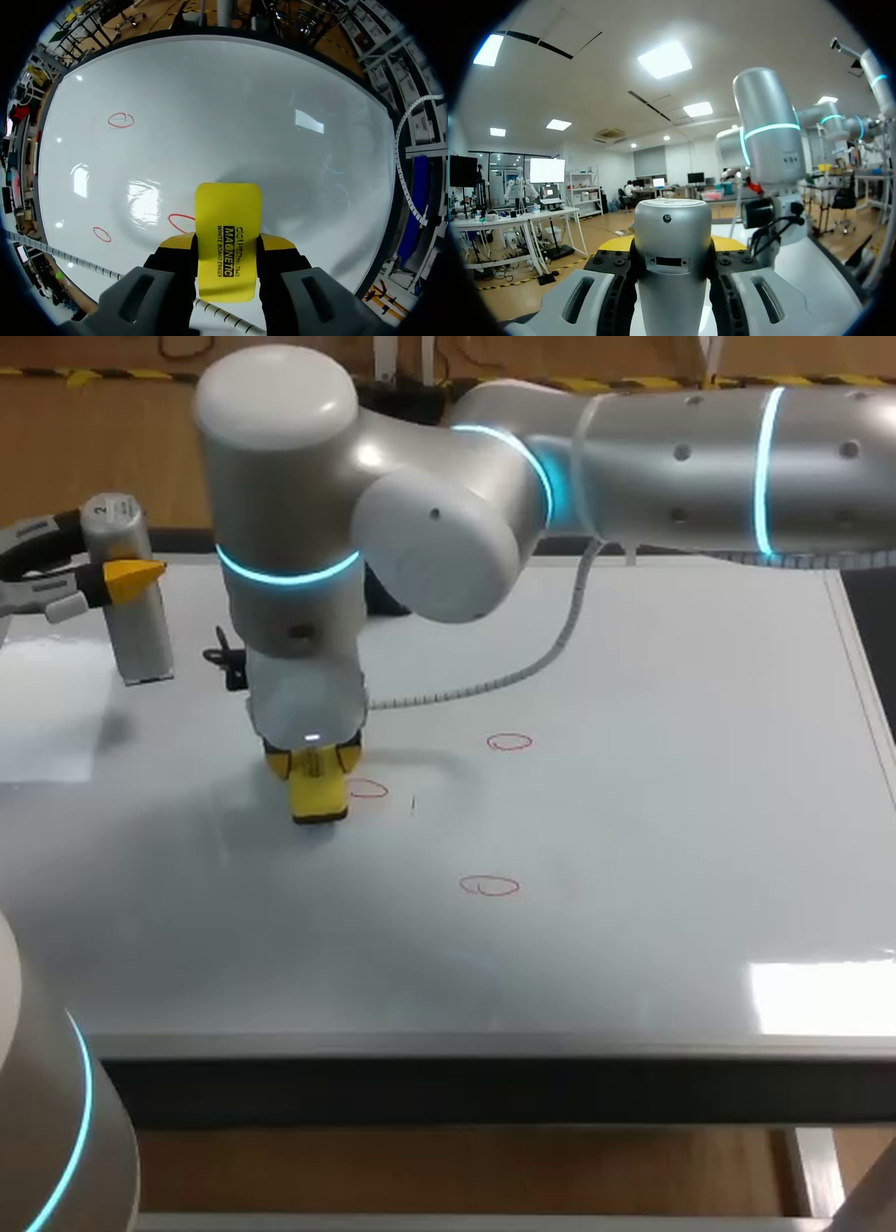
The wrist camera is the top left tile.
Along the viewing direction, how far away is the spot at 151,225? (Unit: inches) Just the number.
5.8
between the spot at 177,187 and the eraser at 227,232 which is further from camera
spot at 177,187
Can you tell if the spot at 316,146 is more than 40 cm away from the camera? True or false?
False.
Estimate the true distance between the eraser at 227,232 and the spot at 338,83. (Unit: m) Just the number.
0.260
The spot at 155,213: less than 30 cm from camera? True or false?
True.
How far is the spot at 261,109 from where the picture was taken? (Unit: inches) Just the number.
5.9
